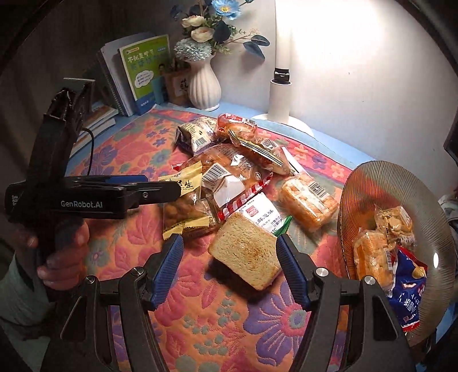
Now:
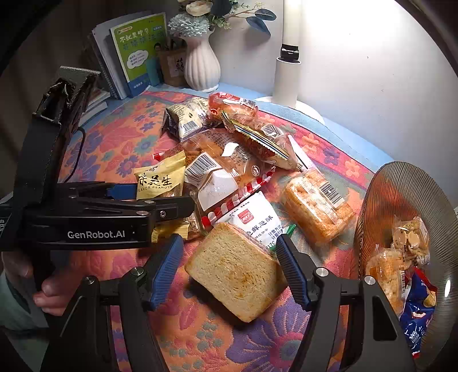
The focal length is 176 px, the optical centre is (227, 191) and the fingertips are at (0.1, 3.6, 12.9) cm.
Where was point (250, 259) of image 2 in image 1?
[259, 237]
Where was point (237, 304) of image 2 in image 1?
[251, 274]
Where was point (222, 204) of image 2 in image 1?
[233, 202]
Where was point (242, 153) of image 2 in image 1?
[247, 163]
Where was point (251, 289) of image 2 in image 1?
[261, 261]
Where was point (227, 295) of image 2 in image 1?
[243, 268]
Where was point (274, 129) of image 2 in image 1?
[271, 142]
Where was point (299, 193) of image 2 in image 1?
[293, 191]
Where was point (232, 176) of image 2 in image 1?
[240, 180]
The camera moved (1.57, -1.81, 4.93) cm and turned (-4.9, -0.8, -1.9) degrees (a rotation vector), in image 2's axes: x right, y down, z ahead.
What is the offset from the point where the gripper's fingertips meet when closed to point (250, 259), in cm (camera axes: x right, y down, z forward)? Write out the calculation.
Same point in image 1: (259, 237)
Lens distortion: small
Corrected for the turn = (259, 237) rotated by (4.9, 0.8, 1.9) degrees = (260, 222)
Shift in y = 222 − 259 = -37 px
Pixels from centre = 222 − 191 = 31 px
Depth = (focal length × move down − pixels from centre × move ahead) / shift = (176 × (-1.81) − 31 × 4.93) / (-37) = (-318.56 − 152.83) / (-37) = -471.39 / (-37) = 12.7 cm
Right of the camera ≈ 1.8 cm
Down from the camera ≈ 5.2 cm
Offset = (right, down, depth) − fingertips = (1.8, 5.2, 12.7) − (0.1, 3.6, 12.9) = (1.7, 1.6, -0.2) cm
Is that point where the fingertips would close? maybe
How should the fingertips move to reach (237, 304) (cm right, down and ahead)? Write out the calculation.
Same point in image 1: (251, 274)
Lens distortion: too large to triangulate
Depth by eye ≈ 11.6 cm
Right of the camera ≈ 0.8 cm
Down from the camera ≈ 8.7 cm
Offset = (right, down, depth) − fingertips = (0.8, 8.7, 11.6) − (0.1, 3.6, 12.9) = (0.7, 5.1, -1.3) cm
Is that point where the fingertips would close? no
